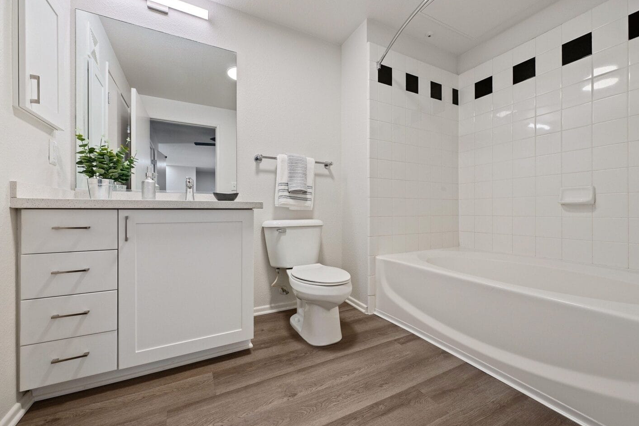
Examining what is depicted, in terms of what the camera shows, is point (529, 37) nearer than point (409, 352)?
No

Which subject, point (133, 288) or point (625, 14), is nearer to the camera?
point (133, 288)

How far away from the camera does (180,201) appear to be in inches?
45.8

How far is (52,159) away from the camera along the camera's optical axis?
1.23 meters

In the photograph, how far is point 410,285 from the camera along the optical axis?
66.6 inches

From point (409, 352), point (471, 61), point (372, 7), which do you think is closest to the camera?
point (409, 352)

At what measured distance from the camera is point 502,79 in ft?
7.08

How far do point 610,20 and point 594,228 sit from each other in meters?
1.27

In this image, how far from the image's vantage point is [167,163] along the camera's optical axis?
1689mm

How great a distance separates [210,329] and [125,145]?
1.20 meters

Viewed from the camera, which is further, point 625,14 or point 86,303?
point 625,14

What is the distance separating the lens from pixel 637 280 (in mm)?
1328

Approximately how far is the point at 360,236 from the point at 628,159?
64.8 inches

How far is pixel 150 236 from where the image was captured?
1.15 meters

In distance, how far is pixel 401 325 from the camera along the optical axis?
175 cm

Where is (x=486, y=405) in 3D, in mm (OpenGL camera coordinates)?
(665, -770, -1043)

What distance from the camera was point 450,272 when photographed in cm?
148

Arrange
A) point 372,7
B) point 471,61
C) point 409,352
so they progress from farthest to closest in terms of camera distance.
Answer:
point 471,61 → point 372,7 → point 409,352

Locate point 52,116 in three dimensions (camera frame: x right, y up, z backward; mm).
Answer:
(-1233, 447, -1205)

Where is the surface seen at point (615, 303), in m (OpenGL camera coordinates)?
(1.10, -0.34, -0.97)

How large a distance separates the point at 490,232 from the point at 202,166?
234cm

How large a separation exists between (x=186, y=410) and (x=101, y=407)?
0.34 metres

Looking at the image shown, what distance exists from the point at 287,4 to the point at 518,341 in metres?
2.40
